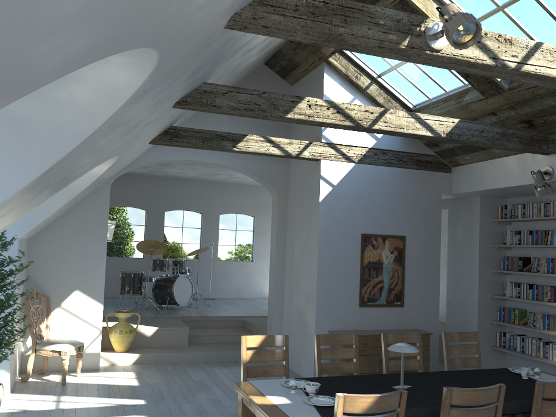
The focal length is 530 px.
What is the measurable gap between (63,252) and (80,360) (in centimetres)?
149

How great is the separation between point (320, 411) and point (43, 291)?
16.9 feet

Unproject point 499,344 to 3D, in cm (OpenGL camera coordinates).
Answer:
(345, -212, -823)

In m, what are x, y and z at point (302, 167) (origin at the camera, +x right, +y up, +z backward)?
(0.37, 0.63, -8.06)

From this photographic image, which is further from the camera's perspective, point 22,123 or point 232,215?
point 232,215

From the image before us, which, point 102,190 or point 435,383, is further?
point 102,190

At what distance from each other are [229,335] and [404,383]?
16.9 ft

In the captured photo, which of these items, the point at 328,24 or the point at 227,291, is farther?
the point at 227,291

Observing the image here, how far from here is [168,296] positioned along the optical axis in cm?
1058

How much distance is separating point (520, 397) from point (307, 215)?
163 inches

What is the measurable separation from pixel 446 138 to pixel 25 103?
431 centimetres

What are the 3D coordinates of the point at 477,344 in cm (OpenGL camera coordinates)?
(217, -148, -574)

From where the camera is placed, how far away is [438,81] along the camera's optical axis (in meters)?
7.02

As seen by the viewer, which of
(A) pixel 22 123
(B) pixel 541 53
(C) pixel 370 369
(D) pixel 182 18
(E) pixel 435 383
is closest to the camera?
(D) pixel 182 18

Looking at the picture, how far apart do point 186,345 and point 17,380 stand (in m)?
2.64

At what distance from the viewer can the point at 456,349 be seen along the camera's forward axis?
567cm

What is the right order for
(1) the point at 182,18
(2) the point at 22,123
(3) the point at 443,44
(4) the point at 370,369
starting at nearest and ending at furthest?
(1) the point at 182,18 < (2) the point at 22,123 < (3) the point at 443,44 < (4) the point at 370,369

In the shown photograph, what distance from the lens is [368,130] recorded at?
5.56 metres

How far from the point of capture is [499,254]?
8392 mm

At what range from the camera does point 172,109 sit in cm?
511

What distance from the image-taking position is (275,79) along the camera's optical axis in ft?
28.3

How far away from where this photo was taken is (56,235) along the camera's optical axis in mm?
7366

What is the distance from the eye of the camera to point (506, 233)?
27.0 ft
